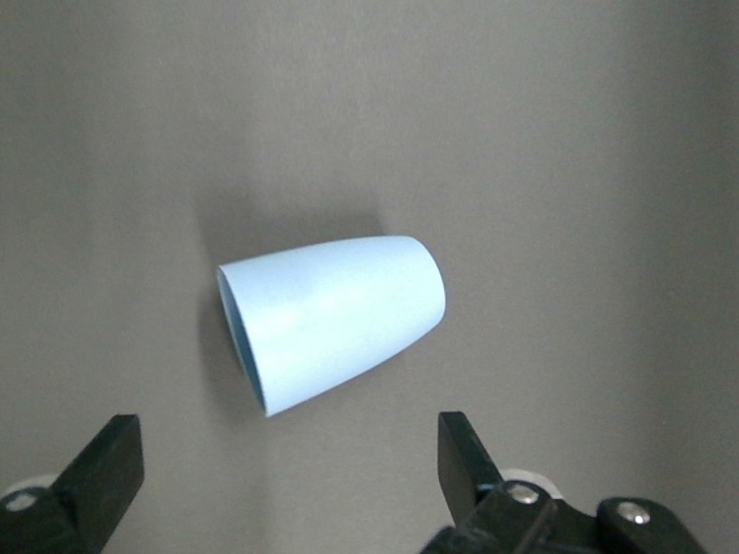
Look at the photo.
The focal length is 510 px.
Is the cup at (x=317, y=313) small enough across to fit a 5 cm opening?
no

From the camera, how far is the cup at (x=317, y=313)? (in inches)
9.1 in

